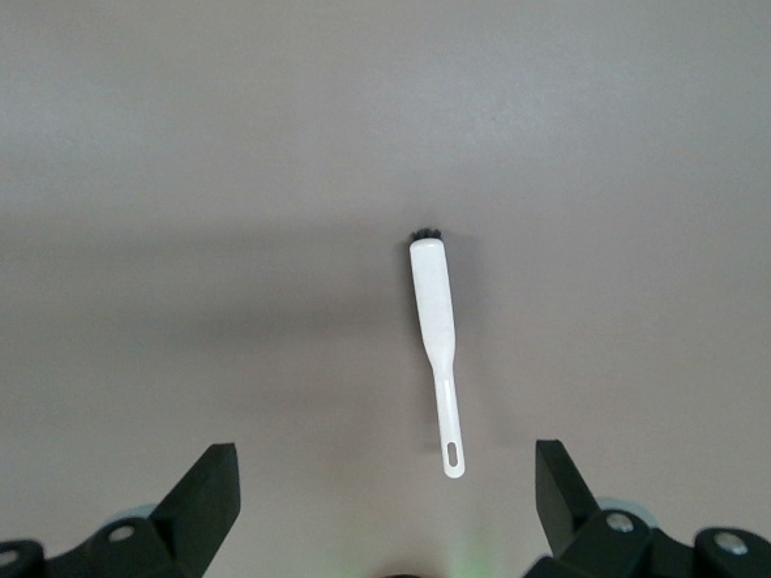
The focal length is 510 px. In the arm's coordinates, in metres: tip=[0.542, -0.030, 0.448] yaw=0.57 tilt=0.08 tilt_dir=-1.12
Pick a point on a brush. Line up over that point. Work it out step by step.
Brush: pixel (427, 252)
Going straight down, the gripper lands at: (411, 243)
Error right in the image ≈ 0.019 m
Error up in the image ≈ -0.004 m
Image right, in the arm's axes = (cos(yaw), sin(yaw)) = (cos(0.57), sin(0.57)) = (0.842, 0.540)
Image up, in the arm's axes = (-sin(yaw), cos(yaw)) = (-0.540, 0.842)
Move = error right * image right + error up * image up = 0.019 * (0.842, 0.540) + (-0.004) * (-0.540, 0.842) = (0.018, 0.007) m
Target = tip + move = (0.542, -0.030) + (0.018, 0.007) = (0.560, -0.023) m
Distance to move = sqrt(0.018^2 + 0.007^2) = 0.019 m
Lined up to begin with (within 0.02 m)? 0.019 < 0.02, so yes
